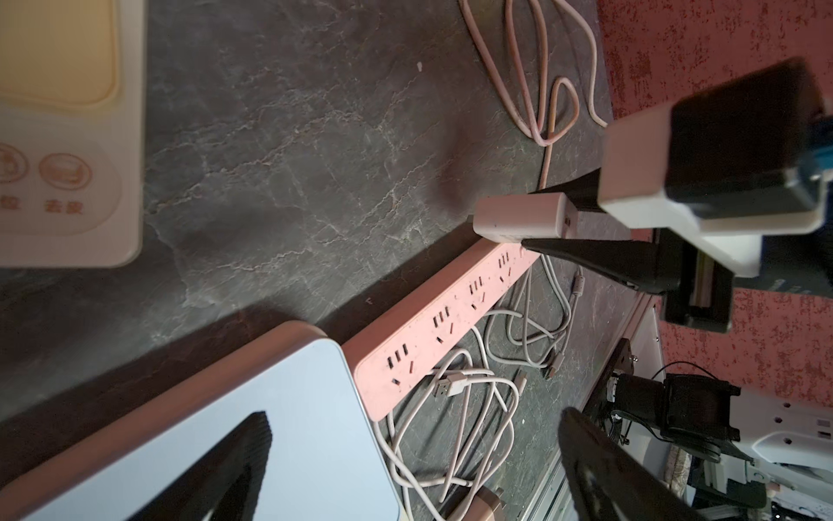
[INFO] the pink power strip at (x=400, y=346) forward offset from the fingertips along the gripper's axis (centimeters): 8.1
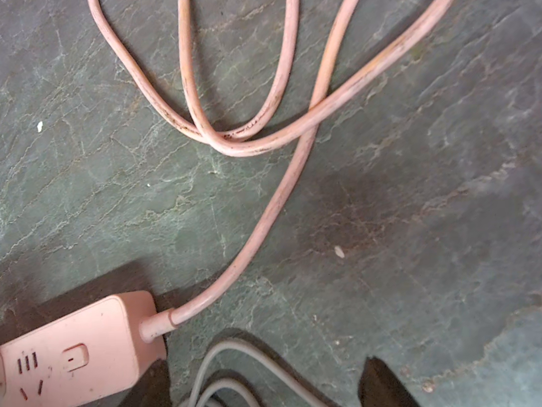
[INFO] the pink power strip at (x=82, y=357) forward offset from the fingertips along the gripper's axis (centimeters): 5.9
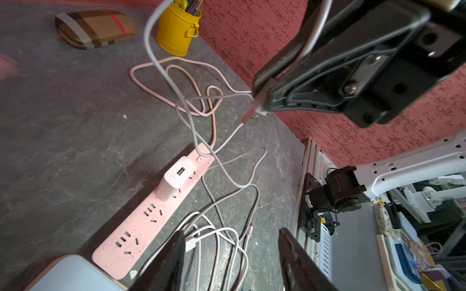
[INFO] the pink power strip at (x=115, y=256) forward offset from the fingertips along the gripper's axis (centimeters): 5.4
